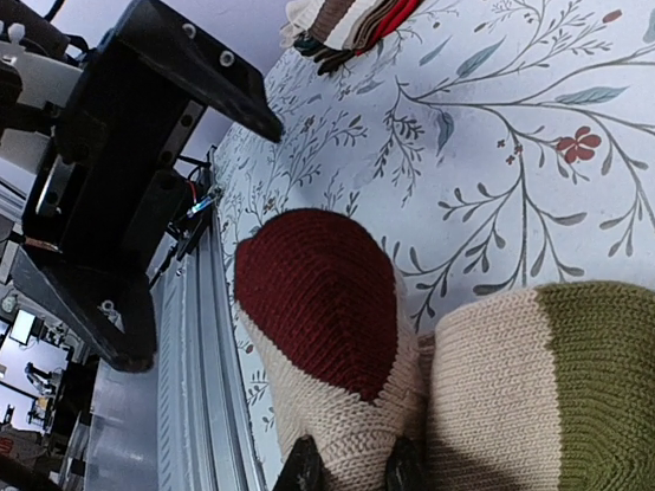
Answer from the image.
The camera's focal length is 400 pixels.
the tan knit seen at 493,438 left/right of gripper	Right
